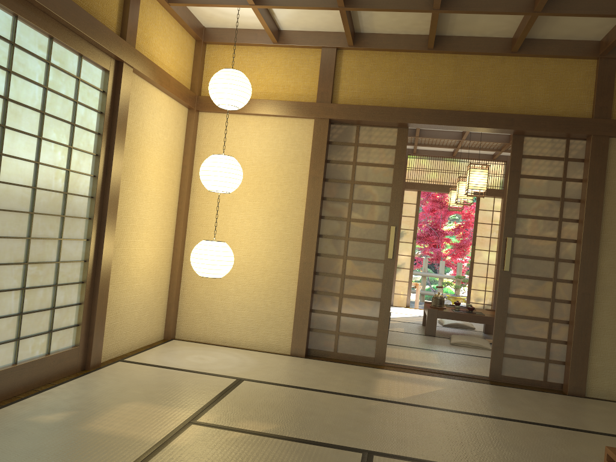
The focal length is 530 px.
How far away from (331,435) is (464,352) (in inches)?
135

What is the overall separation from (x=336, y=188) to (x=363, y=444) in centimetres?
271

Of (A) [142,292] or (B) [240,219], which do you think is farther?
(B) [240,219]

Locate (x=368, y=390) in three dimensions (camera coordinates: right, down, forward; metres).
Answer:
(0.45, 1.20, 4.00)

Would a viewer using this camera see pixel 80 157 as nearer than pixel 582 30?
Yes

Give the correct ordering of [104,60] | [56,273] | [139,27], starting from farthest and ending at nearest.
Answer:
[139,27], [104,60], [56,273]

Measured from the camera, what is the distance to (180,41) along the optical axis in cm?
484

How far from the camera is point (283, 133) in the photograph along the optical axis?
5.09 m

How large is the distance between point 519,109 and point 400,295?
595cm

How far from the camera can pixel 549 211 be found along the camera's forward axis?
4.78 m

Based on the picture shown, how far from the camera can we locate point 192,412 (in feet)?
10.3

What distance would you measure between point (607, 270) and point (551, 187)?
0.85 meters

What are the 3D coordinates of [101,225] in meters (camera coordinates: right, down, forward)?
(-1.49, -0.04, 3.84)

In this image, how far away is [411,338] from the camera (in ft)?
21.6

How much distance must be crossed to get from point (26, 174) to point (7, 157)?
0.18 m

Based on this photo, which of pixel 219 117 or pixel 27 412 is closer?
pixel 27 412

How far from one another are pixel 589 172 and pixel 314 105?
8.12 feet

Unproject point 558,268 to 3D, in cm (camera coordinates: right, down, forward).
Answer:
(223, 33, 475)

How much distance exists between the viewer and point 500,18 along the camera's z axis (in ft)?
14.3

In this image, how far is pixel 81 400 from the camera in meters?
3.15

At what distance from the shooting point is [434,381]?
4.49 metres

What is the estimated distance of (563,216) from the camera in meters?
4.75

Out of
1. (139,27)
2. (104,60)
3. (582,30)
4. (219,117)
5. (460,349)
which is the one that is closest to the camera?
(104,60)
